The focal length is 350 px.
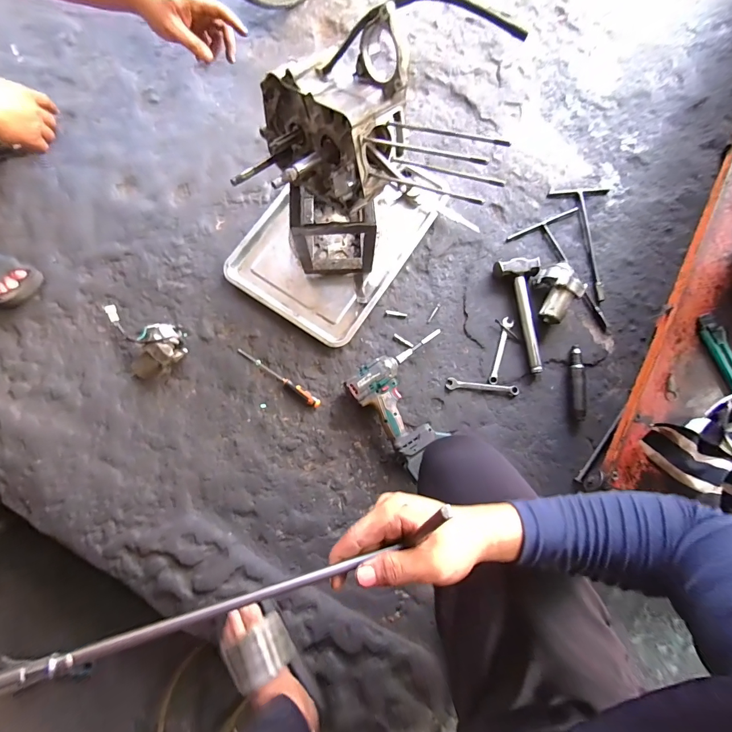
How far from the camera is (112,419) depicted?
750 millimetres

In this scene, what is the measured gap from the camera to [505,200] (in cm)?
86.6

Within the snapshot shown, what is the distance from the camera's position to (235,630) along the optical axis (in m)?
0.566

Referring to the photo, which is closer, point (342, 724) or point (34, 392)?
point (342, 724)

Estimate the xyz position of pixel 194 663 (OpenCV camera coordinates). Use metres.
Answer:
(-0.392, 0.682, 0.804)

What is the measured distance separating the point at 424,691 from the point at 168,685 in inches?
22.85

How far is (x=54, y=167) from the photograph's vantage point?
88.4cm

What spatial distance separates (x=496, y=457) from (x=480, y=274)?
486 mm

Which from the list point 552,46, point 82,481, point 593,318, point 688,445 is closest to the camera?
point 688,445

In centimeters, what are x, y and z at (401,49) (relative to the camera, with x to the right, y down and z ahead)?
(4.4, -39.3, 43.6)

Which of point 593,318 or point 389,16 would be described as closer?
point 389,16

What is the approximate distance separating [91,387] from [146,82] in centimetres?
82.8

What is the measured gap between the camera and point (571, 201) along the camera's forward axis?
34.28 inches

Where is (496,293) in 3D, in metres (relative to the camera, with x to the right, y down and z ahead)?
(0.304, -0.169, 0.820)

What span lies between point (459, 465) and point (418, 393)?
0.937 feet

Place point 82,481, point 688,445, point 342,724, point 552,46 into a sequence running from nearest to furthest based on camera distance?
point 688,445
point 342,724
point 82,481
point 552,46

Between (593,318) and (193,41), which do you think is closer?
(193,41)

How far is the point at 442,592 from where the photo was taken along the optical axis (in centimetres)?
44.6

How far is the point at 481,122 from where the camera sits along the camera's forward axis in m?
0.917

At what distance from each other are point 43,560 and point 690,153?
1.944 meters

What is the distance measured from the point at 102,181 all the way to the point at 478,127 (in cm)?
96.0

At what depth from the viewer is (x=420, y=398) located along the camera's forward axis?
0.772 m

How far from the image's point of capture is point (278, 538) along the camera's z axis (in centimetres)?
70.3
